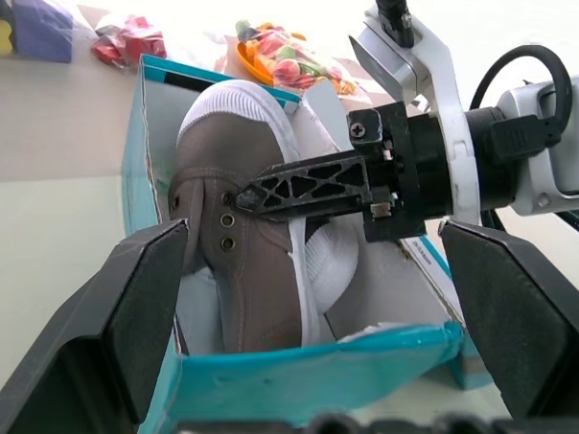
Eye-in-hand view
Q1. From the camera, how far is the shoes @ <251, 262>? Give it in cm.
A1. roughly 19.2 centimetres

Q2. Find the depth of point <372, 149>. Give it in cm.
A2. roughly 15.5 centimetres

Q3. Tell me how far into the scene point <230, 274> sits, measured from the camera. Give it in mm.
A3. roughly 194 millimetres

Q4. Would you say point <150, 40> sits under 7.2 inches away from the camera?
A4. no

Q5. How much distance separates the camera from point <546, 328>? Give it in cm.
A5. roughly 6.4 centimetres

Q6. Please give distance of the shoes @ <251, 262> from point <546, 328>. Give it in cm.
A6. roughly 14.3 centimetres

